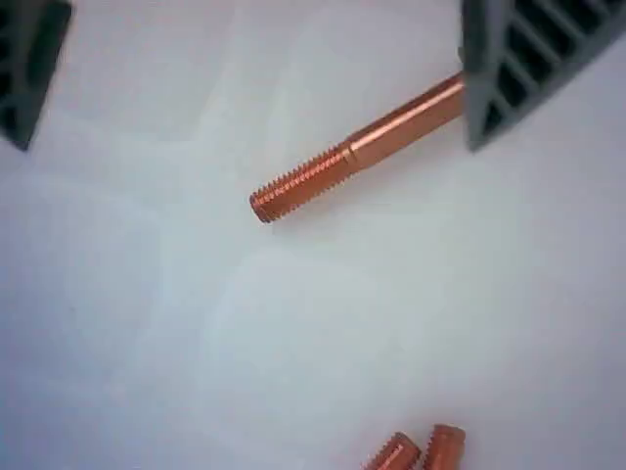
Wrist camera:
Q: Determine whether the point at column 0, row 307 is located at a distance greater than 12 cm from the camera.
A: yes
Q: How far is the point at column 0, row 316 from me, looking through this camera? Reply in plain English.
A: The point at column 0, row 316 is at a depth of 16 cm.
